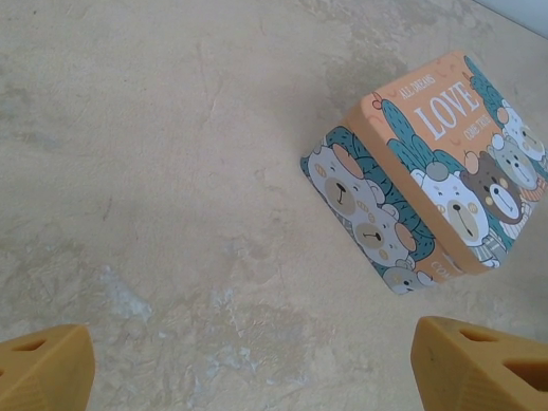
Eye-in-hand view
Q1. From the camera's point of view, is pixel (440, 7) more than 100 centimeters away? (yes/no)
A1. no

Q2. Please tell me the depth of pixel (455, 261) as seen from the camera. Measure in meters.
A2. 0.254 meters

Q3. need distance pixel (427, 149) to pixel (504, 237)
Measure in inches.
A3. 2.8 inches

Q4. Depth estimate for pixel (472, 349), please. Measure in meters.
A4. 0.077 meters

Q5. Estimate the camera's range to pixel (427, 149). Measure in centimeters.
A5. 26.6 centimeters

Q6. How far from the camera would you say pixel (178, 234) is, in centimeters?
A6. 24.0 centimeters

